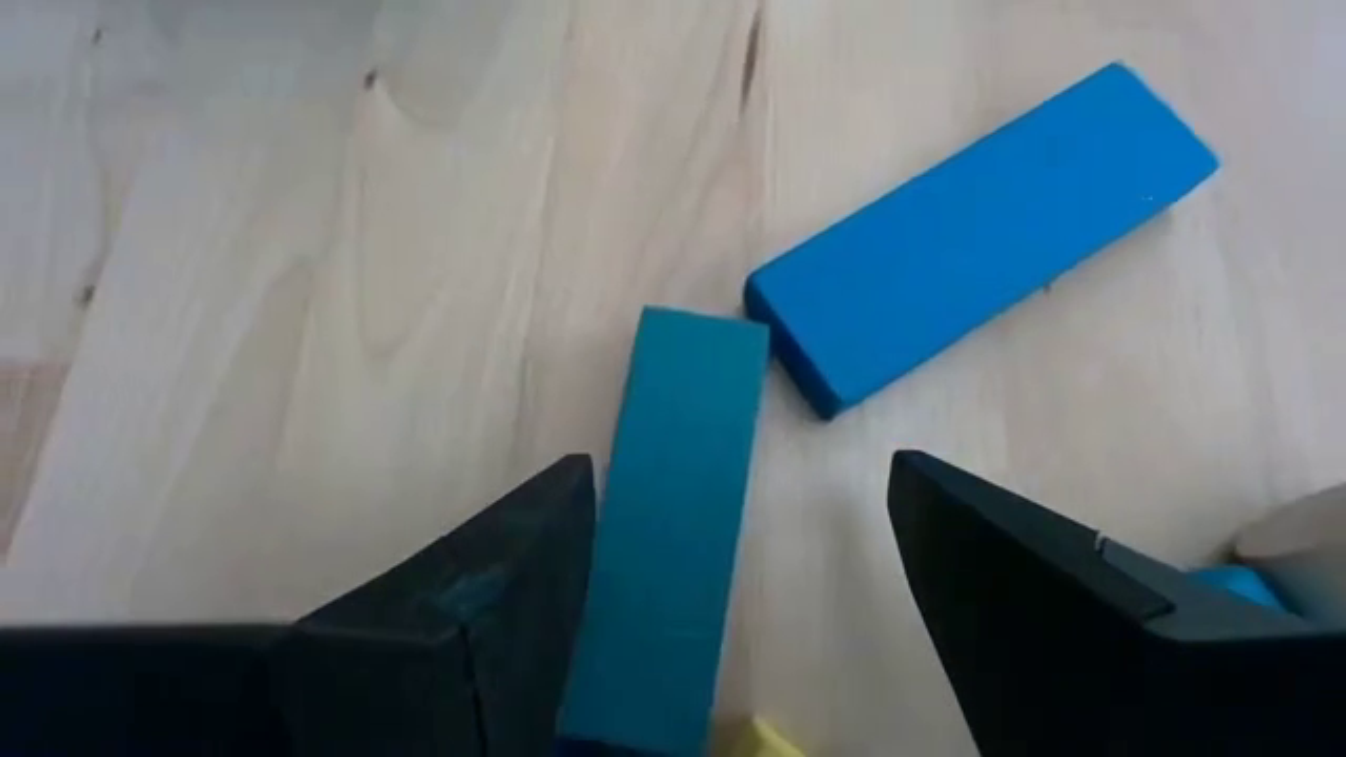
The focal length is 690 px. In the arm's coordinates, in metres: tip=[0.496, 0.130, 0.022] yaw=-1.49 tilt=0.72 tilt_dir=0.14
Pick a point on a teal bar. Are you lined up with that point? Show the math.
Teal bar: at (671, 535)
Spot straight below the gripper: (735, 504)
Offset right in the picture ≈ -0.010 m
Offset up in the picture ≈ -0.005 m
Picture right, in the arm's axes = (cos(yaw), sin(yaw)) = (cos(-1.49), sin(-1.49)) = (0.081, -0.997)
Picture up, in the arm's axes = (-sin(yaw), cos(yaw)) = (0.997, 0.081)
Move = offset right · picture right + offset up · picture up = -0.010 · (0.081, -0.997) + (-0.005) · (0.997, 0.081) = (-0.006, 0.010) m
Target = tip + move = (0.496, 0.130) + (-0.006, 0.010) = (0.490, 0.140) m
Distance to move = √((-0.006)² + 0.010²) = 0.012 m
Lined up (within 0.02 m)? 0.012 < 0.02, so yes
